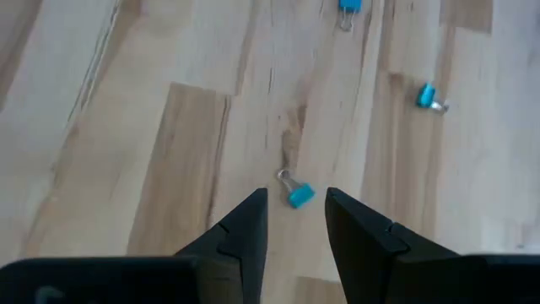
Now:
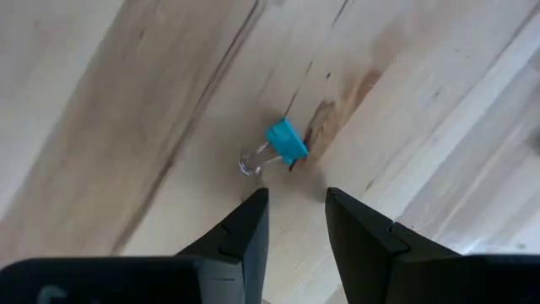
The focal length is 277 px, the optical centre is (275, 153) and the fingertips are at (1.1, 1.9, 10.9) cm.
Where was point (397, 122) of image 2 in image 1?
[329, 124]
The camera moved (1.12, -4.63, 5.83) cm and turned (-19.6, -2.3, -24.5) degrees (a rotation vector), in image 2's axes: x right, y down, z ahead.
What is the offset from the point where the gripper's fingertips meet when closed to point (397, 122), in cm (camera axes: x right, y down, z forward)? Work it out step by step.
Same point in image 1: (329, 124)
Lens distortion: small
With the camera's turn undone = (329, 124) rotated by (19.6, 2.3, 24.5) degrees = (375, 54)
Disparity in y = 54 - 122 = -68 px
Pixels from centre = 54 - 153 = -99 px
Depth = (focal length * move down - pixels from centre * move ahead) / disparity = (277 * (-4.63) - (-99) * 5.83) / (-68) = (-1282.51 - (-577.17)) / (-68) = -705.34 / (-68) = 10.4 cm
Right of the camera = (x - centre x) * depth / focal length = (397 - 275) * 10.4 / 277 = 4.6 cm
Down from the camera = (y - centre y) * depth / focal length = (122 - 153) * 10.4 / 277 = -1.2 cm
Offset = (right, down, depth) - fingertips = (4.6, -1.2, 10.4) - (1.1, 1.9, 10.9) = (3.5, -3.1, -0.5) cm
Between the fingers? no
